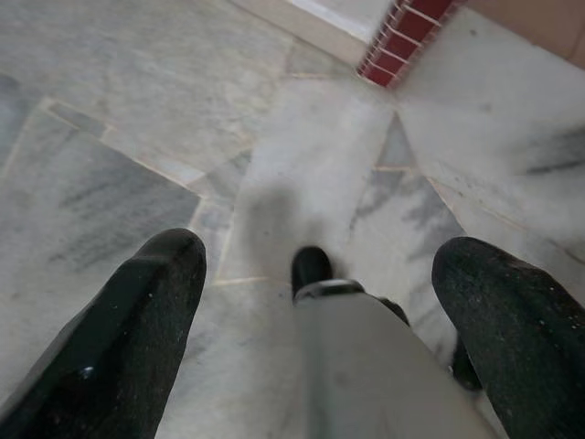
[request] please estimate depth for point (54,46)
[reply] ~64.7 cm.
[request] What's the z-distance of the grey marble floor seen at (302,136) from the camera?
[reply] ~66.1 cm.
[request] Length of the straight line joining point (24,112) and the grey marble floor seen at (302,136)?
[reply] ~48.6 cm.
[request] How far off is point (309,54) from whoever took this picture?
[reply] ~66.7 cm.
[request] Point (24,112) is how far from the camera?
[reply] ~63.9 cm.
